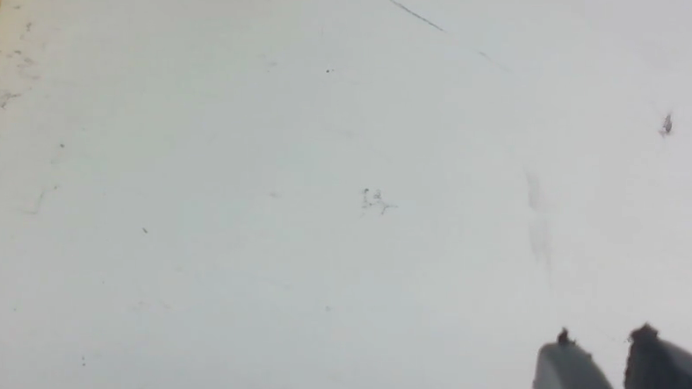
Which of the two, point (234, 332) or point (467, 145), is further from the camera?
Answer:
point (467, 145)
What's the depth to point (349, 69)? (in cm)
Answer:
38.6
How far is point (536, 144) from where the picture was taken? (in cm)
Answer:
35.7
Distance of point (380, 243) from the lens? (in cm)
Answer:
30.0
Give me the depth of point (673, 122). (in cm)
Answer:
38.1
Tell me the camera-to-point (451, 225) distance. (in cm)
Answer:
31.2
